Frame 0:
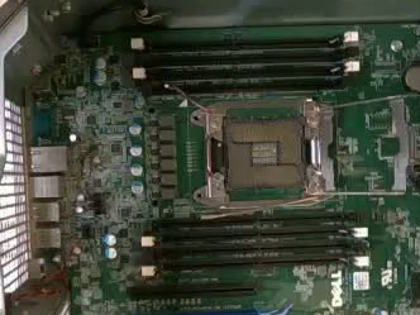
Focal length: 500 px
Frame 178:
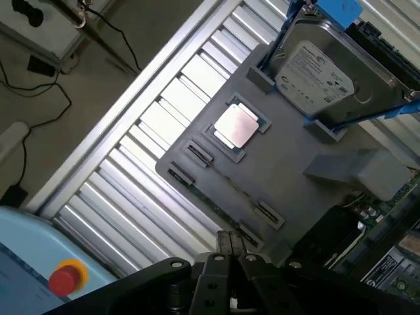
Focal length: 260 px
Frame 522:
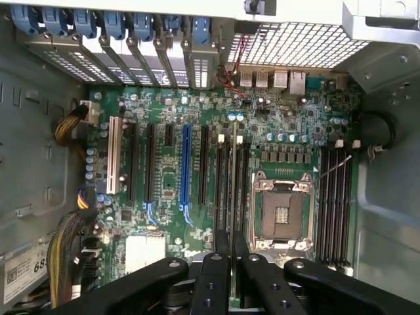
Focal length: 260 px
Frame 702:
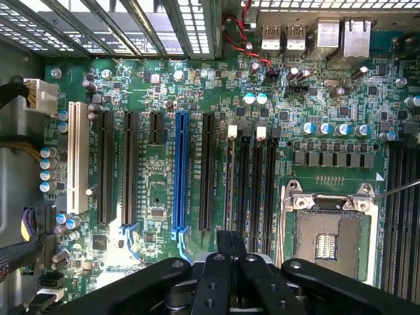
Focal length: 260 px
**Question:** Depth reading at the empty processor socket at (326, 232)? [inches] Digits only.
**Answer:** 7.9

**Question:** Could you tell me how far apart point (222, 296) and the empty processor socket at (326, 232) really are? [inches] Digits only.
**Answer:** 6.0

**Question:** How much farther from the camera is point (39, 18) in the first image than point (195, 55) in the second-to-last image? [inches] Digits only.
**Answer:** 1.9

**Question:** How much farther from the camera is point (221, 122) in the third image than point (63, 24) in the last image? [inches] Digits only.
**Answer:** 5.9

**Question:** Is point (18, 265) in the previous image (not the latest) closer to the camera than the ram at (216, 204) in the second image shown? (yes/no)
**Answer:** Yes.

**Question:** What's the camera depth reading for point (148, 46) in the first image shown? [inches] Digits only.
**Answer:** 13.8

